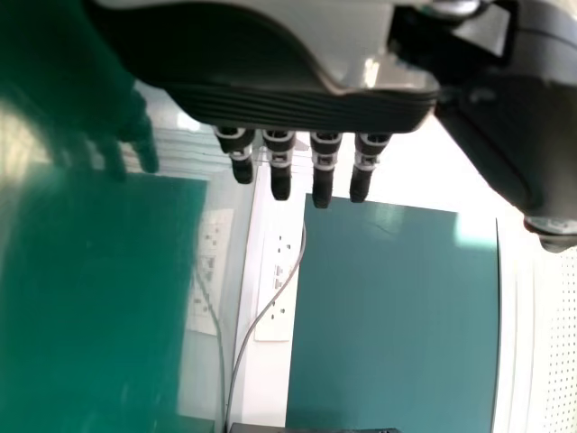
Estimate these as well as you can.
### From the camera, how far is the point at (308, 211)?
Depth: 67.0 centimeters.

